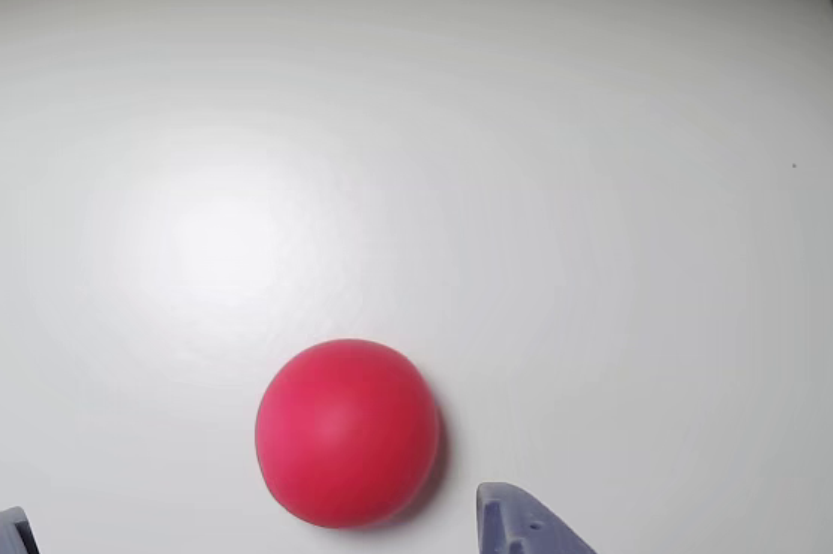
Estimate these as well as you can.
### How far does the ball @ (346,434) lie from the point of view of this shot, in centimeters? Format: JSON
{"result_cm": 23.3}

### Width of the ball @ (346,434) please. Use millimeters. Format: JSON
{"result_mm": 58}

